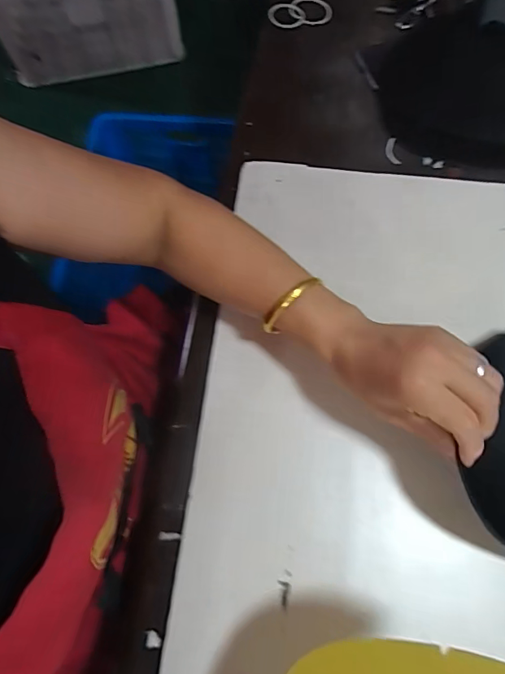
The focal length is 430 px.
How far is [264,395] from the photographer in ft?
1.325

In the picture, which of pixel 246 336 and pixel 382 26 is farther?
pixel 382 26

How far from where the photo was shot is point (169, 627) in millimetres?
350

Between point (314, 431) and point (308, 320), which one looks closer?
point (308, 320)

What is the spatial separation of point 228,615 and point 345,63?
0.633m

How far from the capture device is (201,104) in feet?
4.887

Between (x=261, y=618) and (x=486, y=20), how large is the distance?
2.330ft

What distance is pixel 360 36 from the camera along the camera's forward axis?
594 millimetres

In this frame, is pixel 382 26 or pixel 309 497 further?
pixel 382 26

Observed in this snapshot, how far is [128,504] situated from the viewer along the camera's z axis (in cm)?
42.2

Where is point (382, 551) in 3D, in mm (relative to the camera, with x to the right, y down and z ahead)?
(107, 173, 355)

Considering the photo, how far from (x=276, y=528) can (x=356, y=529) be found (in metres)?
0.067

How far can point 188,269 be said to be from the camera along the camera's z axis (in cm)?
37.0

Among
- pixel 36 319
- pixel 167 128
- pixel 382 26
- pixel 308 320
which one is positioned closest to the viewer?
pixel 36 319

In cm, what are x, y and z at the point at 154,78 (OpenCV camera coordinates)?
(-33.3, -88.6, 145.3)

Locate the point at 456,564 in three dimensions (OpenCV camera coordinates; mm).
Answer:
(166, 183, 349)

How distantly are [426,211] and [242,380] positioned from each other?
276 millimetres

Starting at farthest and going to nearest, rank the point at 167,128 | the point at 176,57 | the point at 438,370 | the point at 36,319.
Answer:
the point at 176,57 → the point at 167,128 → the point at 438,370 → the point at 36,319

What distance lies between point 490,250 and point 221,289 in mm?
293

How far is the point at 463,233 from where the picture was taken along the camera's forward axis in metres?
0.445

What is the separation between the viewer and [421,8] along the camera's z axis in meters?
0.556

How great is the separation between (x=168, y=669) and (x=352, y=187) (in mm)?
472

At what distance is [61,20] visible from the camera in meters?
1.233
